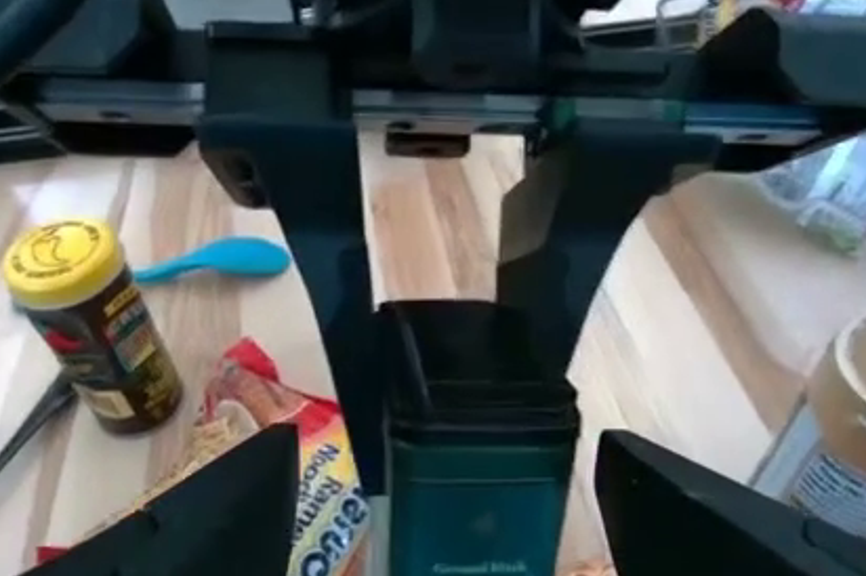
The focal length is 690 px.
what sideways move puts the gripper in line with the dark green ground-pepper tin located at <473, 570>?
right: 0.4 cm
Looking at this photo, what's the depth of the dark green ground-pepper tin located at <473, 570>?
11.1 cm
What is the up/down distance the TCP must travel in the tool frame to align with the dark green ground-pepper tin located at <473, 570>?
down: 1.8 cm
